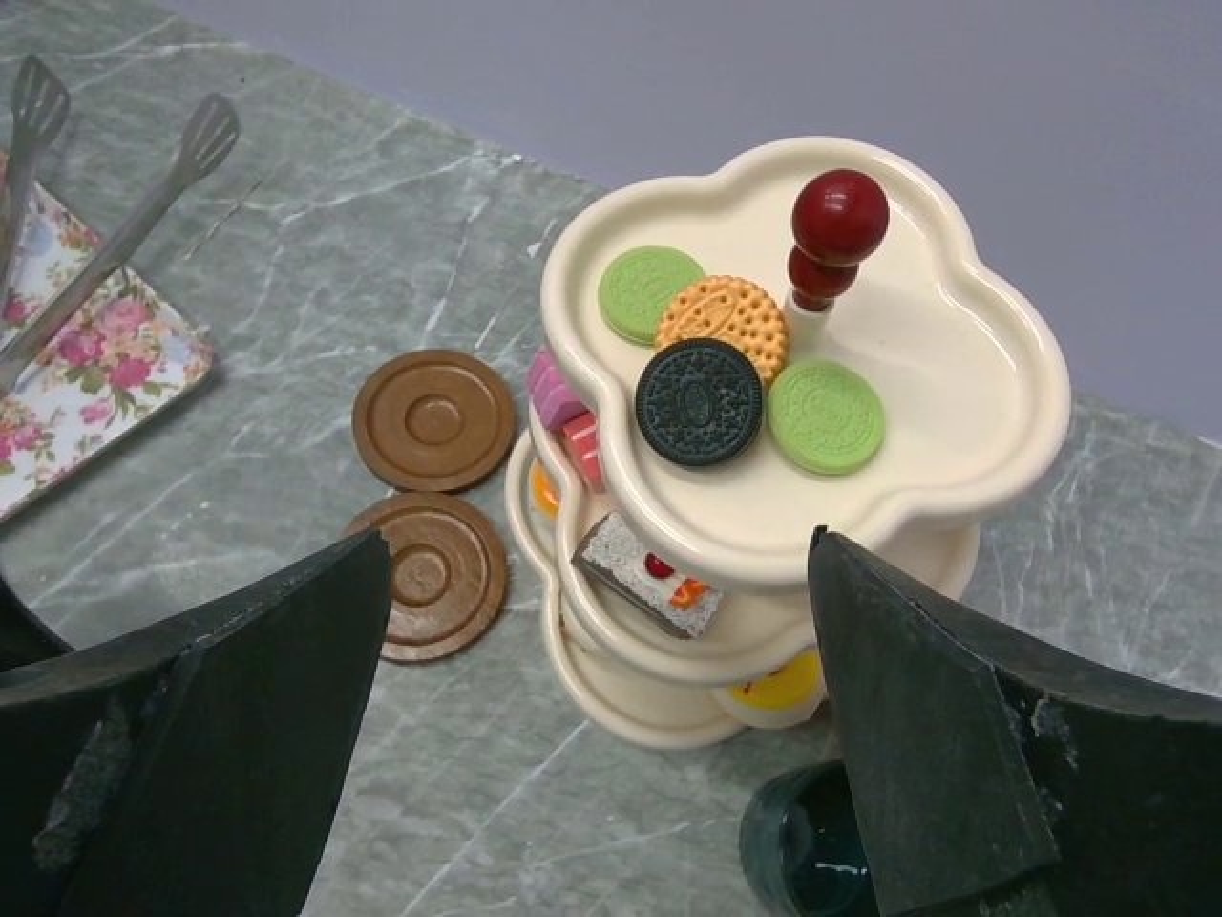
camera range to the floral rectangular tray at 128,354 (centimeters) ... 50.9
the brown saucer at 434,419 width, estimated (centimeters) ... 10.9
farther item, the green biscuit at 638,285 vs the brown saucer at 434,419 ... brown saucer
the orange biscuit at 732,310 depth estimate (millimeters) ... 275
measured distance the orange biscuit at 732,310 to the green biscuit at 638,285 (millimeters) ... 44
